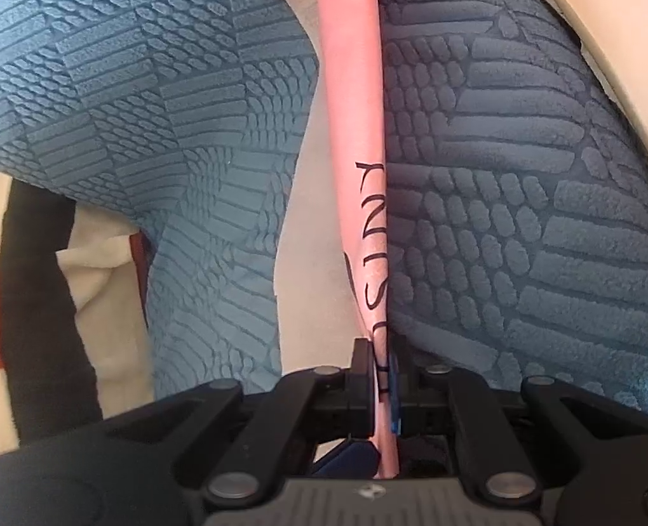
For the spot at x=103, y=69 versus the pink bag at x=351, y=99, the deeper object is the spot at x=103, y=69.
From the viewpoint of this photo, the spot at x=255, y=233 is eleven inches away.
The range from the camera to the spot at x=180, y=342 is thirteen inches.
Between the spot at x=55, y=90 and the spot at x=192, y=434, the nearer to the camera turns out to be the spot at x=192, y=434.
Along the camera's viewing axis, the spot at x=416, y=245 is seven inches out.
